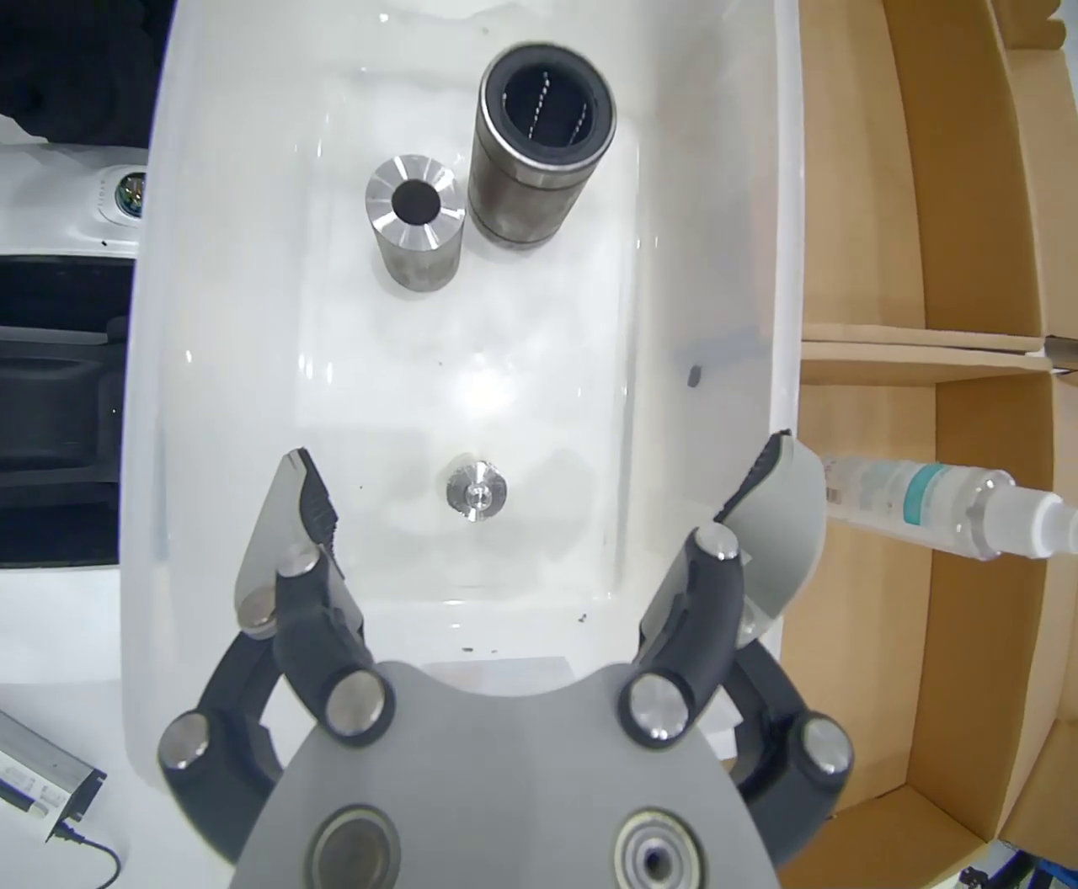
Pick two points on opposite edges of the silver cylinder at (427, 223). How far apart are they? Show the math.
Actual size ≈ 3.5 cm
Edges: (370, 223), (463, 223)
Apparent size = 463 - 370 = 93 px
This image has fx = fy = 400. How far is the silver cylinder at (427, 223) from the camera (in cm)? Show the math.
Depth = focal length · actual size / apparent size = 400 · 3.5 / 93 = 15.1 cm
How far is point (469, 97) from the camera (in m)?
0.204
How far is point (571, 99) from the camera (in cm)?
15.0
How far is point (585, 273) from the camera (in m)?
0.218
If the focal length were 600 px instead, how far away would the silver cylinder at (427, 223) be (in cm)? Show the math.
Depth = focal length · actual size / apparent size = 600 · 3.5 / 93 = 22.6 cm
